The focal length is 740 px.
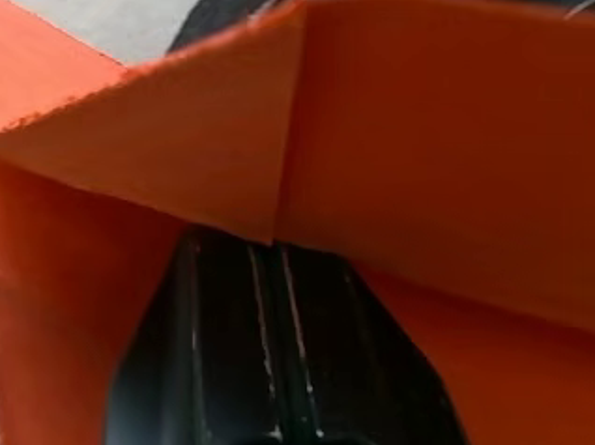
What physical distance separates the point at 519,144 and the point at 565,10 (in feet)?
0.038

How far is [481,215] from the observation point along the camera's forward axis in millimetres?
70

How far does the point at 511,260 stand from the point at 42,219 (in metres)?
0.054

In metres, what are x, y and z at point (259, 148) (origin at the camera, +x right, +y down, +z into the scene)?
(-0.003, -0.006, 0.064)

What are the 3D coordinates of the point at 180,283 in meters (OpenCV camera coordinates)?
(-0.011, 0.006, 0.070)

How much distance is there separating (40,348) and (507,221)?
2.10 inches

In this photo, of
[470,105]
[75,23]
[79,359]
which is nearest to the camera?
[470,105]

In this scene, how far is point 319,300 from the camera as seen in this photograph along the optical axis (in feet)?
0.231

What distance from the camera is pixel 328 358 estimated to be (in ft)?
0.214

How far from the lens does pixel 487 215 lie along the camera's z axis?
0.231 ft

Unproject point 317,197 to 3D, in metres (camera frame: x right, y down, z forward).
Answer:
(0.002, -0.002, 0.069)

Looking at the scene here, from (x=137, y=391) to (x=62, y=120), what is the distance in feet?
0.085

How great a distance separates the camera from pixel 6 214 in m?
0.089

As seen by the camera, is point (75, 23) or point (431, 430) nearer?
point (431, 430)

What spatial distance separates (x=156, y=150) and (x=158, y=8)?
0.202 ft

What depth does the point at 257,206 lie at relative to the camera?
0.071m

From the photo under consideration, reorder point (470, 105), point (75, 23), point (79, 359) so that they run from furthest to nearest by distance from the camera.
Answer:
point (75, 23)
point (79, 359)
point (470, 105)

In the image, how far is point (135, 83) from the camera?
0.059 metres

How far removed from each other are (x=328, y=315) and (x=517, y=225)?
1.9 centimetres

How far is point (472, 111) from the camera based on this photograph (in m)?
0.060

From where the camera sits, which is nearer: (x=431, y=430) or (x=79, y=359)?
(x=431, y=430)

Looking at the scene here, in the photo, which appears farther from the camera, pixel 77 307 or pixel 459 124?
pixel 77 307

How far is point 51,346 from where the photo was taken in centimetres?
8.5
